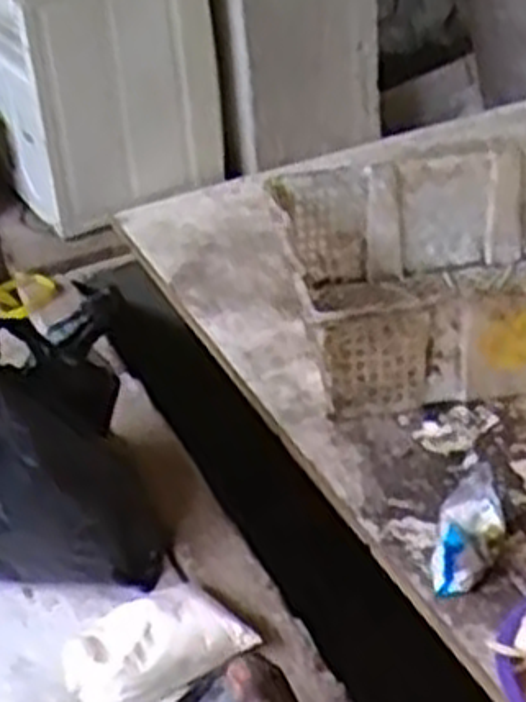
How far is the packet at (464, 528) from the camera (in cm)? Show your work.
Edge pixels: (484, 459), (459, 595)
True span ≈ 13.6 cm
Span in the image = √((484 - 459)² + (595 - 459)²) = 138 px
Focal length ≈ 1190 px
Distance from the camera = focal length · true span / span in the image = 1190 · 13.6 / 138 = 117.3 cm
